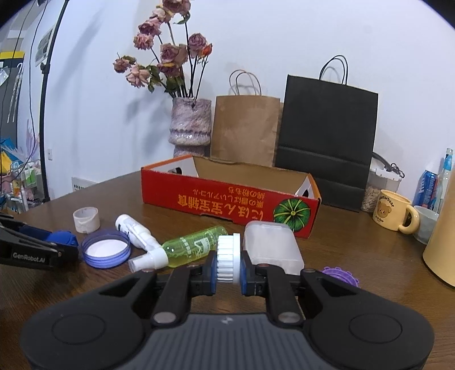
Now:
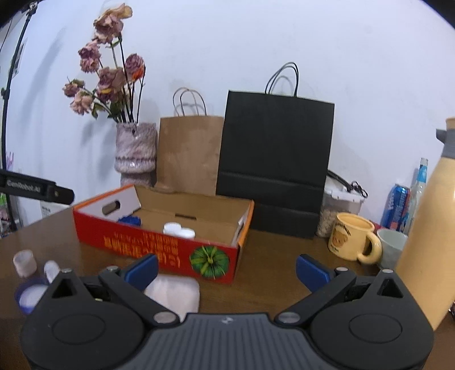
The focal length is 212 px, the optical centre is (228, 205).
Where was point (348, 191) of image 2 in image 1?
[388, 171]
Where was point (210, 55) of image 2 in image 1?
[263, 42]
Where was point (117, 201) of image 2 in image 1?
[178, 168]
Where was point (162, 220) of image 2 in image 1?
hidden
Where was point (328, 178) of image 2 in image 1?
[372, 158]
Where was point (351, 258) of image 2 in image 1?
[393, 228]
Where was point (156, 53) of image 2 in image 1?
[209, 36]
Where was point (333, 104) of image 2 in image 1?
[376, 94]
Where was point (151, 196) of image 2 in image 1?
[210, 166]
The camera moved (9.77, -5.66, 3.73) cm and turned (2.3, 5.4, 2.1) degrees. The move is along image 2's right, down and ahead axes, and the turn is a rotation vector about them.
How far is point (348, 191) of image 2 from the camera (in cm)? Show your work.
In image 1: (388, 171)
Lens distortion: too large to triangulate
Estimated depth: about 46.6 cm
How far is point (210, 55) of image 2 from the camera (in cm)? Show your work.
In image 1: (263, 42)
Lens distortion: too large to triangulate
Estimated depth: about 52.1 cm
